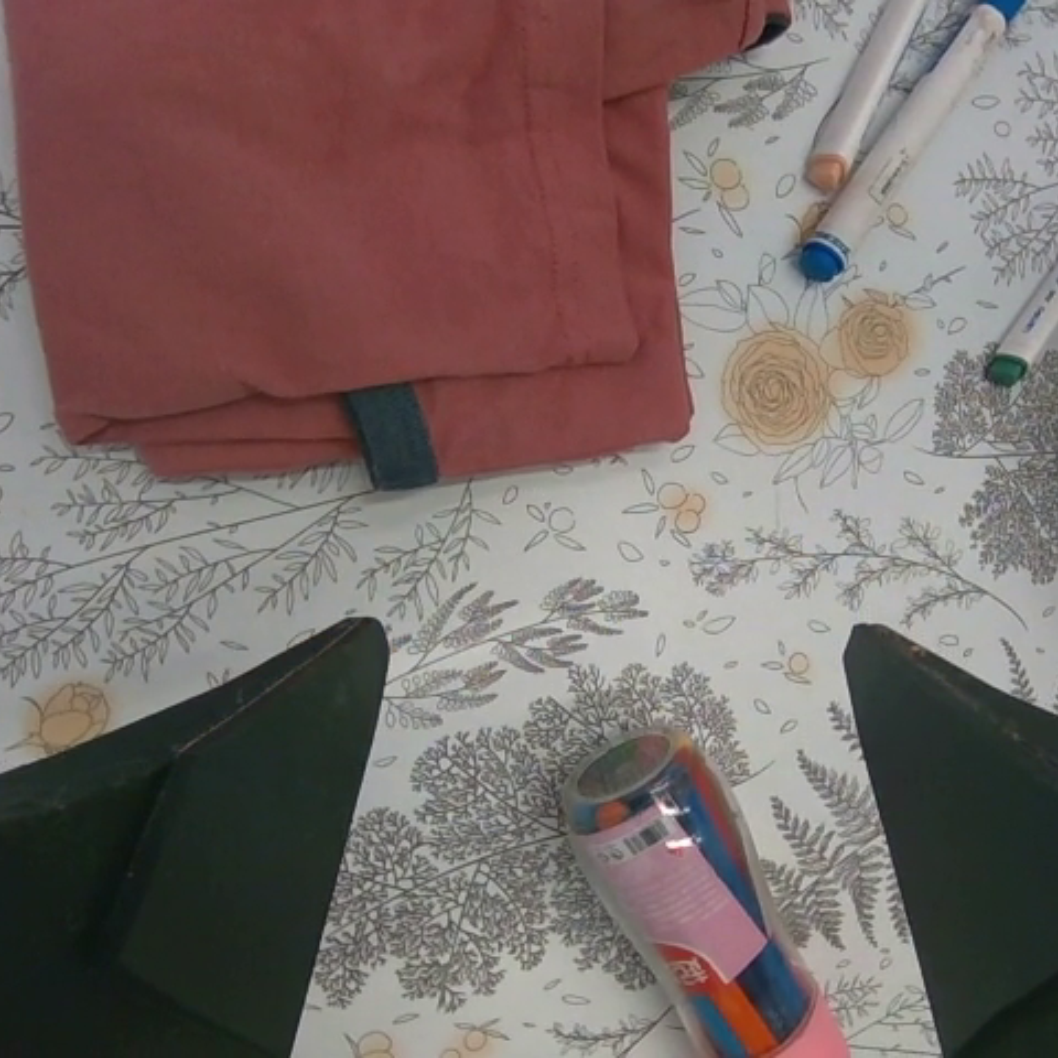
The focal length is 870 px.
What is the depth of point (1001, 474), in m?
0.312
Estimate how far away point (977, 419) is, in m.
0.308
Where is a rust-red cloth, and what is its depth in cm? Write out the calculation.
Location: (294, 203)
Opposite edges: (25, 238), (668, 238)
Size in the image = 668 - 25 = 643 px
Real size ≈ 17.1 cm
Distance from the camera = focal length × real size / size in the image = 870 × 17.1 / 643 = 23.1 cm
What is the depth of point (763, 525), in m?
0.289
